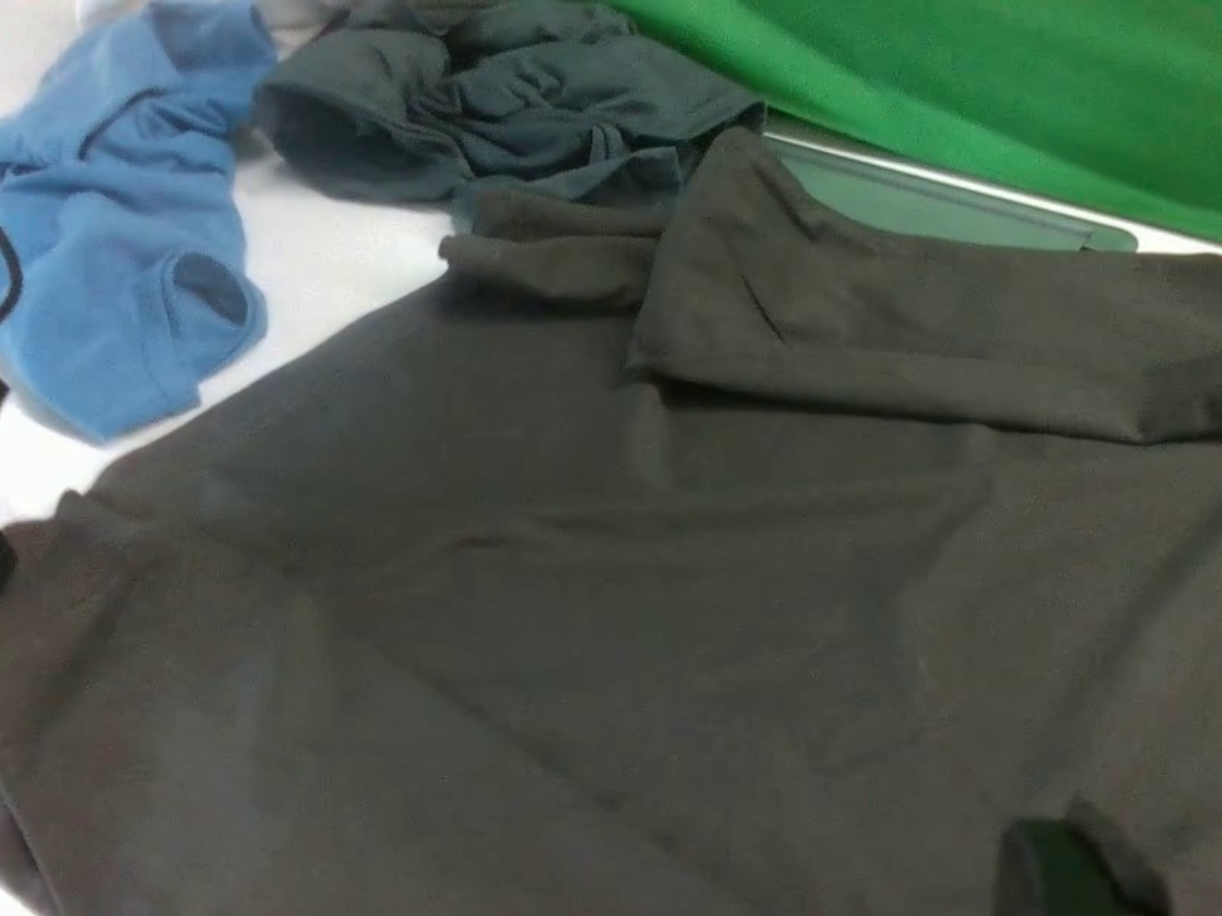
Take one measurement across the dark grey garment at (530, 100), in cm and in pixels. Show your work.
Physical span ≈ 26.0 cm
Edge pixels: (257, 97), (763, 104)
Span in the image = √((763 − 257)² + (104 − 97)²) = 506 px
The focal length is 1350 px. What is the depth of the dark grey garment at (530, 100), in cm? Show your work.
Depth = focal length × physical span ÷ span in the image = 1350 × 26.0 ÷ 506 = 69.4 cm
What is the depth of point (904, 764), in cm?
45.9
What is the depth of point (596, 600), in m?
0.52
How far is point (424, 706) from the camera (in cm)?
48.9
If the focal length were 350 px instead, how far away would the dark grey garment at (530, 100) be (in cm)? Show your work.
Depth = focal length × physical span ÷ span in the image = 350 × 26.0 ÷ 506 = 18.0 cm
